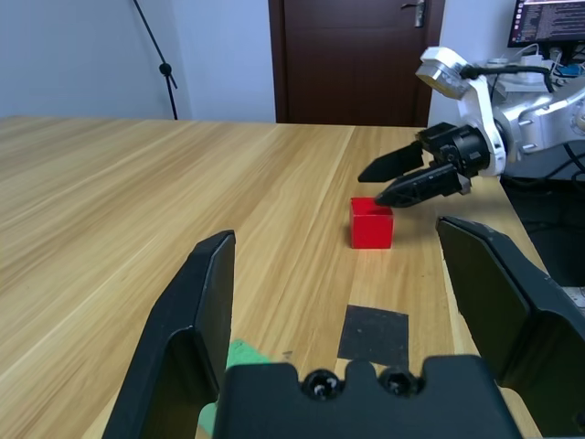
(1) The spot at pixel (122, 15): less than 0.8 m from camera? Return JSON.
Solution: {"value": false}
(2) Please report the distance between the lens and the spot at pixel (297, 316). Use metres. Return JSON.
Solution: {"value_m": 0.29}
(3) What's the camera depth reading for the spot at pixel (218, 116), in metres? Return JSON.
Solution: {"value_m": 2.24}
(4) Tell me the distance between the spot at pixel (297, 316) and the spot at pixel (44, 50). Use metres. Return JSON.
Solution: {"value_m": 1.40}
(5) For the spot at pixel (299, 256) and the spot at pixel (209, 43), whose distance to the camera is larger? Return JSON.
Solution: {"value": "spot at pixel (209, 43)"}
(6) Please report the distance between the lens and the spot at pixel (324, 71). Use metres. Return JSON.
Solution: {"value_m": 2.01}
